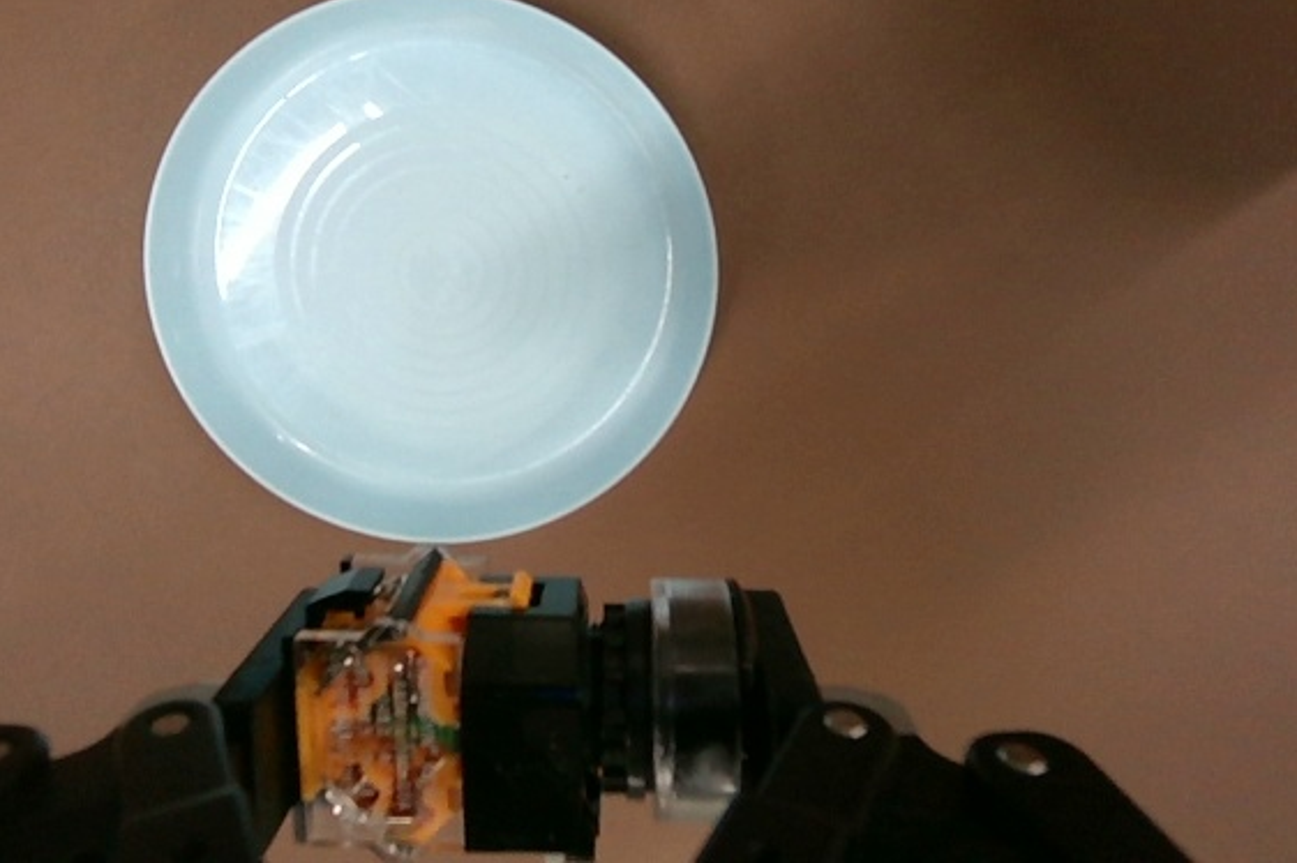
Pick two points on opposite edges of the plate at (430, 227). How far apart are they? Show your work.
Real size ≈ 18.8 cm
Edges: (146, 264), (716, 264)
Apparent size = 716 - 146 = 570 px
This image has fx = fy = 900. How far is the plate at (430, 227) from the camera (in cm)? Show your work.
Depth = focal length × real size / apparent size = 900 × 18.8 / 570 = 29.7 cm
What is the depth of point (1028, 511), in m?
0.351
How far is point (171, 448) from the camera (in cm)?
32.3
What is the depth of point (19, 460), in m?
0.320
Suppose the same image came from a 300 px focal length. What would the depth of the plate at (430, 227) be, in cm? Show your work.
Depth = focal length × real size / apparent size = 300 × 18.8 / 570 = 9.9 cm
